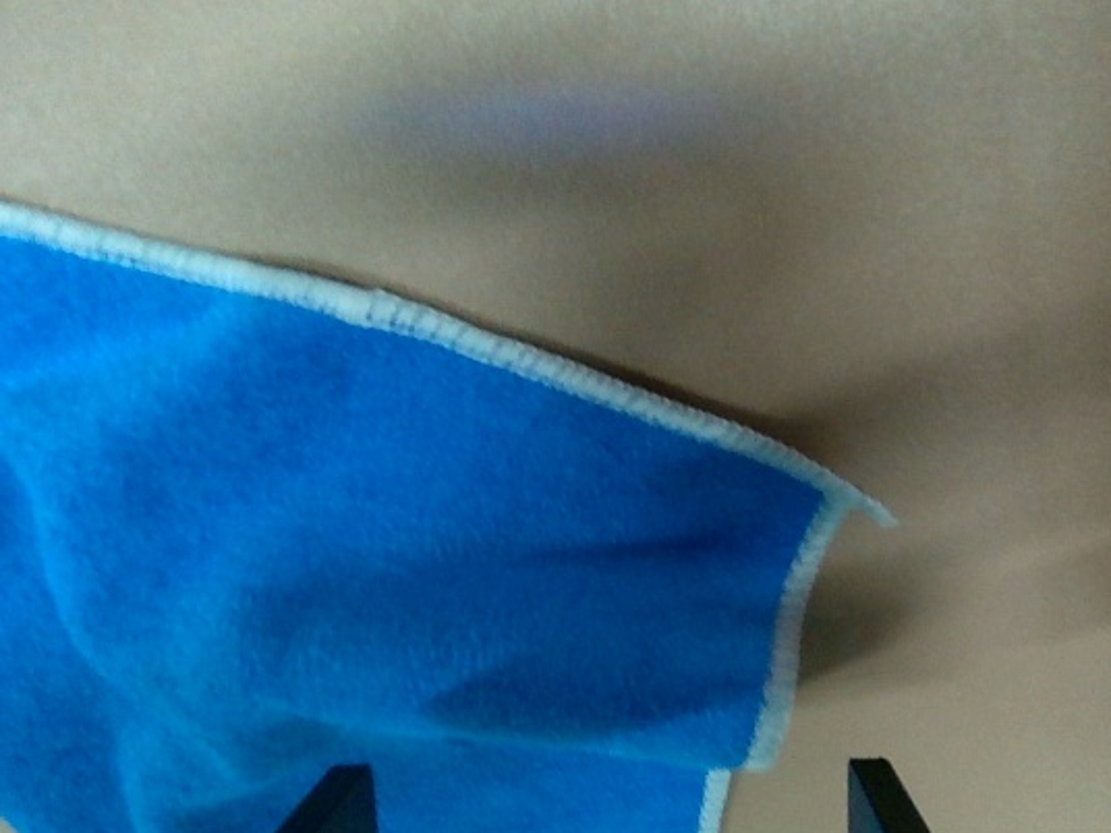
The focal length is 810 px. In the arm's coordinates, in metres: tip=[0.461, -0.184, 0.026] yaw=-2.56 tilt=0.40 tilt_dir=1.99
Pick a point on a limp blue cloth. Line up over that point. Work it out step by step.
Limp blue cloth: pixel (324, 523)
Where the gripper would land: (617, 752)
Offset right in the picture ≈ -0.062 m
Offset up in the picture ≈ 0.043 m
Picture right, in the arm's axes = (cos(yaw), sin(yaw)) = (cos(-2.56), sin(-2.56)) = (-0.836, -0.549)
Picture up, in the arm's axes = (-sin(yaw), cos(yaw)) = (0.549, -0.836)
Move = offset right × picture right + offset up × picture up = -0.062 × (-0.836, -0.549) + 0.043 × (0.549, -0.836) = (0.075, -0.002) m
New position = tip + move = (0.461, -0.184) + (0.075, -0.002) = (0.536, -0.186) m
Distance to move = √(0.075² + (-0.002)²) = 0.075 m
Lined up before moving (within 0.02 m)? 0.075 ≥ 0.02, so no
